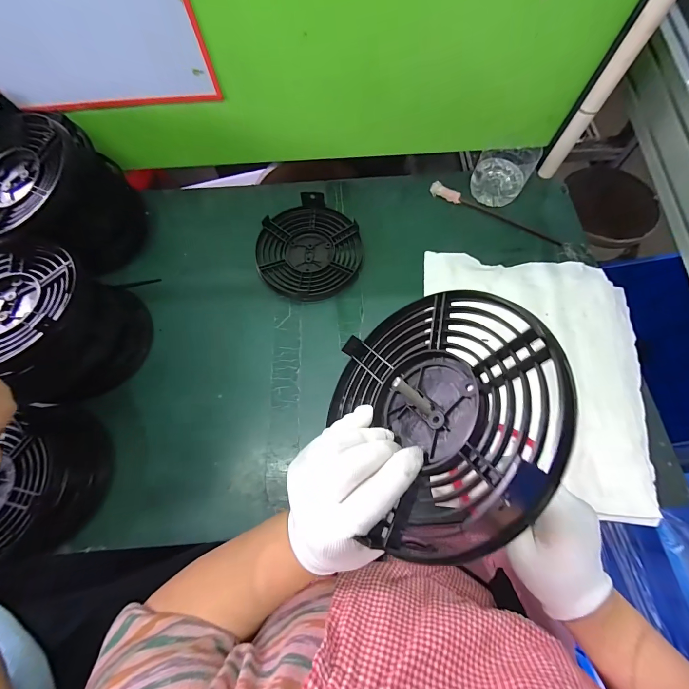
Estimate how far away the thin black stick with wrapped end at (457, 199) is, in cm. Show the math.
Endpoints: (433, 182), (561, 247)
Real span ≈ 26.3 cm
Apparent span = √((561 − 433)² + (247 − 182)²) = 144 px
Focal length ≈ 320 px
Distance from the camera = focal length × real span / apparent span = 320 × 26.3 / 144 = 58.4 cm
